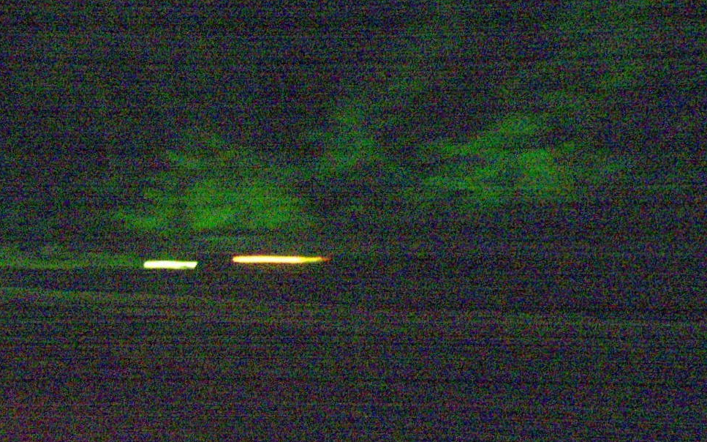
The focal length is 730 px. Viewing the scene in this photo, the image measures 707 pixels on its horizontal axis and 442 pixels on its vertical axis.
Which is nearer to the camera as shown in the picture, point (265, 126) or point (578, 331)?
point (578, 331)

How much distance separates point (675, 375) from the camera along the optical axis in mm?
6647

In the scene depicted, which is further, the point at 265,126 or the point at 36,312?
the point at 265,126

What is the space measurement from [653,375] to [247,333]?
4.36 meters

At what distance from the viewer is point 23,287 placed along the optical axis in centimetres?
1241

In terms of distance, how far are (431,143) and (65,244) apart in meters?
21.6

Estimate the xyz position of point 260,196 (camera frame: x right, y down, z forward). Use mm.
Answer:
(-3906, -981, 30172)

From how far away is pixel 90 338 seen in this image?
32.9ft

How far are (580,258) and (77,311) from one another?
7.25m

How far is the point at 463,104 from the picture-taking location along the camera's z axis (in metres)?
29.3

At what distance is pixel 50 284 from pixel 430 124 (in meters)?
20.4

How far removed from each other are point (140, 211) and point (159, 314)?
26570mm

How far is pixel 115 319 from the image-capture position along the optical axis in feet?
33.3

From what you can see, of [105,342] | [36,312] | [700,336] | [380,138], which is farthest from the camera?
[380,138]

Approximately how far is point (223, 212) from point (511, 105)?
471 inches

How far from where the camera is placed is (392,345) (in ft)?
25.8

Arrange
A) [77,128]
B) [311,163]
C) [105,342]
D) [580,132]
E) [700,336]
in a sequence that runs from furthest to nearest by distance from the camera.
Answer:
[77,128], [311,163], [580,132], [105,342], [700,336]

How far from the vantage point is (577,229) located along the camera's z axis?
8777 millimetres

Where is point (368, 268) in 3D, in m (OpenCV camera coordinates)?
(0.17, 0.60, 9.71)

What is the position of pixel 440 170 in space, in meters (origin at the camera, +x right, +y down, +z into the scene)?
(3.29, -1.92, 29.76)

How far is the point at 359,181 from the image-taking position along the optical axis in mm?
31105

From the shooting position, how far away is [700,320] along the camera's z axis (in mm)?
6837
